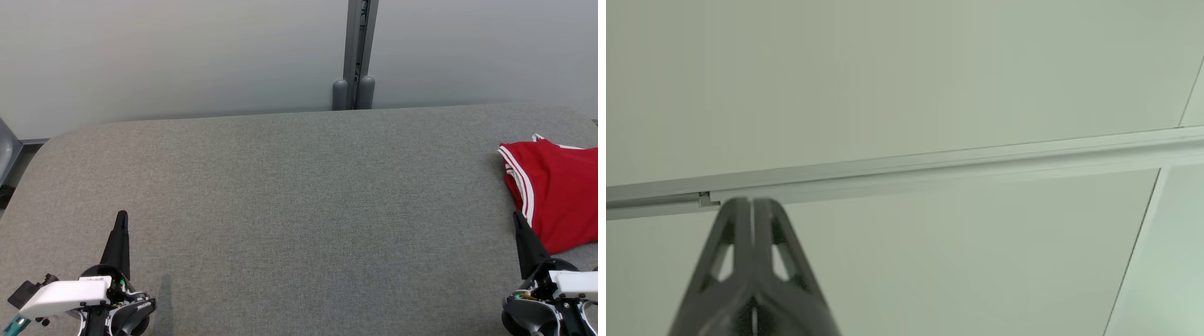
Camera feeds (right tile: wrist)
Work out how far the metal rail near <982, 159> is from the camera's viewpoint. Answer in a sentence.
In this image, the depth of the metal rail near <982, 159> is roughly 889 mm.
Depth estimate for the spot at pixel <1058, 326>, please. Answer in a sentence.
The spot at pixel <1058, 326> has a depth from the camera of 1170 mm.
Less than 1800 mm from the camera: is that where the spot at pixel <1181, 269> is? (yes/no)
Yes.
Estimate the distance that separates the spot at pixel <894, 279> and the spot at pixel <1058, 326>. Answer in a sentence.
The distance separating the spot at pixel <894, 279> and the spot at pixel <1058, 326> is roughly 410 mm.
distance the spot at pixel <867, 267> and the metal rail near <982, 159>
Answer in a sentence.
The spot at pixel <867, 267> and the metal rail near <982, 159> sit about 271 mm from each other.
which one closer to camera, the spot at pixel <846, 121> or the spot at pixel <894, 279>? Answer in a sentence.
From the camera's viewpoint, the closer of the spot at pixel <846, 121> and the spot at pixel <894, 279> is the spot at pixel <846, 121>.
